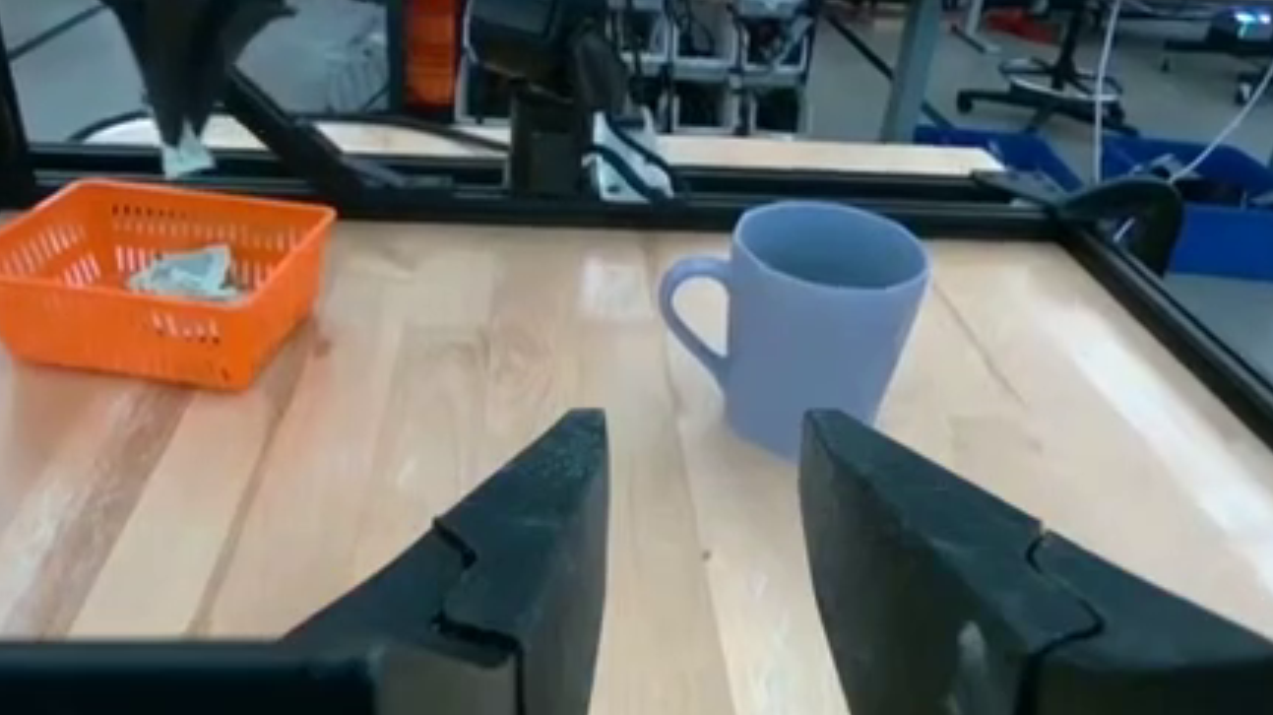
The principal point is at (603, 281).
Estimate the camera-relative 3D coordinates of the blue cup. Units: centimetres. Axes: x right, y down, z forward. (10.3, 1.2, 40.1)
